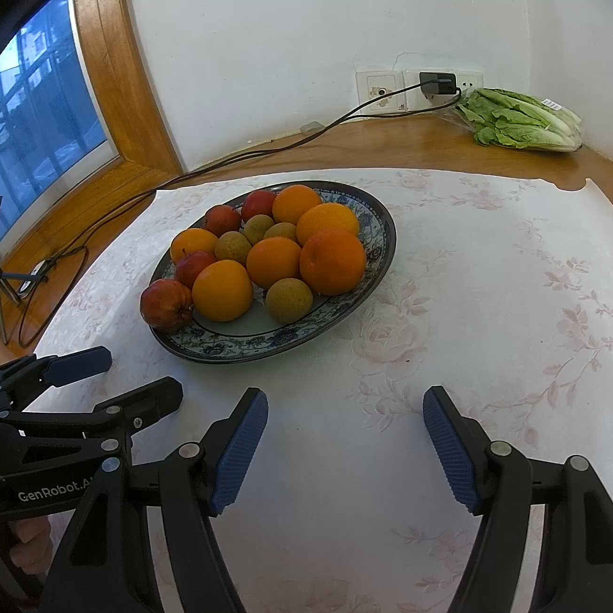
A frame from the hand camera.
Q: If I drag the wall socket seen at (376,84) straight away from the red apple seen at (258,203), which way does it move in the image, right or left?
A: Right.
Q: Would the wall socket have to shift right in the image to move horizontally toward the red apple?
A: No.
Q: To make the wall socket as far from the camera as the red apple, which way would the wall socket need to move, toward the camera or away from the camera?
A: Toward the camera.
